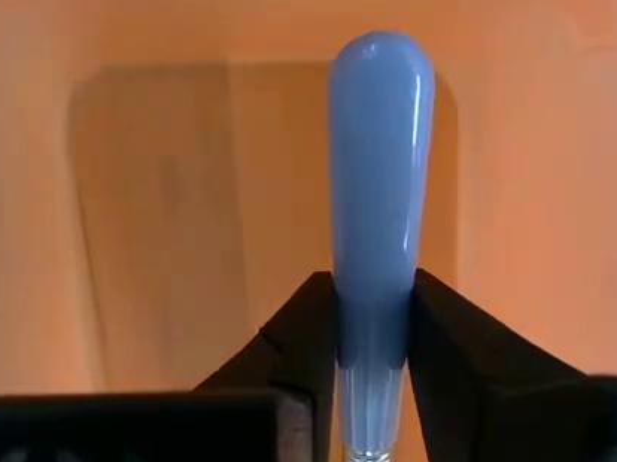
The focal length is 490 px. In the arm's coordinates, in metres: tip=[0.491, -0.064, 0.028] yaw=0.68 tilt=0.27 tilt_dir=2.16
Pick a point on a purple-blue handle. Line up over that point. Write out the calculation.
Purple-blue handle: at (382, 164)
Where the gripper would land: (370, 292)
Offset right in the picture ≈ -0.002 m
Offset up in the picture ≈ 0.028 m
Picture right, in the arm's axes = (cos(yaw), sin(yaw)) = (cos(0.68), sin(0.68)) = (0.778, 0.629)
Picture up, in the arm's axes = (-sin(yaw), cos(yaw)) = (-0.629, 0.778)
Move = offset right × picture right + offset up × picture up = -0.002 × (0.778, 0.629) + 0.028 × (-0.629, 0.778) = (-0.019, 0.021) m
Target = tip + move = (0.491, -0.064) + (-0.019, 0.021) = (0.472, -0.043) m
Length of the move = √((-0.019)² + 0.021²) = 0.028 m
Lined up to begin with (within 0.02 m)? 0.028 ≥ 0.02, so no
